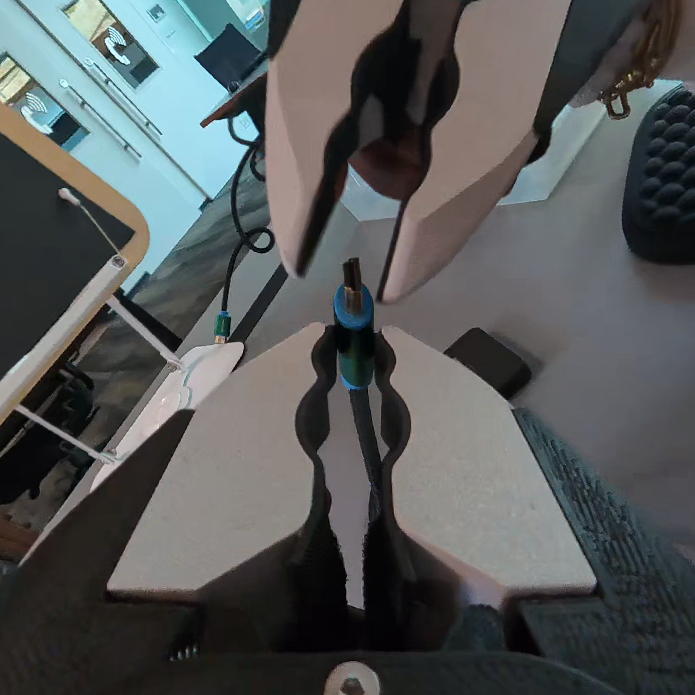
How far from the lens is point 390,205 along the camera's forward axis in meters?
0.537

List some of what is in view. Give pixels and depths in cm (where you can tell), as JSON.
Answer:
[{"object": "small black box", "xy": [490, 359], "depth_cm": 30.1}, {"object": "braided cable", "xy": [367, 448]}, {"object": "HDMI plug", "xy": [354, 341], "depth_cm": 12.9}]

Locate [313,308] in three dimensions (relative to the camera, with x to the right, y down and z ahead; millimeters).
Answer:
(-38, -42, 534)

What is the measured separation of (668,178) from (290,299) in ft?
1.322

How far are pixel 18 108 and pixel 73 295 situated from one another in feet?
15.855

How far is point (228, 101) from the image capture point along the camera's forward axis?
8.315 feet

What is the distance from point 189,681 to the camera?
49 millimetres

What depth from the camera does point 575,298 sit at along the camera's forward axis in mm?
307

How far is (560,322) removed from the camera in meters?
0.302

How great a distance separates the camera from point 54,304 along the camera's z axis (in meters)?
0.479

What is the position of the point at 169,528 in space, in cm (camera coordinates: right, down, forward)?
(-2.6, 2.7, 7.1)

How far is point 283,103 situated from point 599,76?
0.476 ft

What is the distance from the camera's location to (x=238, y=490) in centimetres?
7.7

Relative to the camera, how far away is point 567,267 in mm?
329
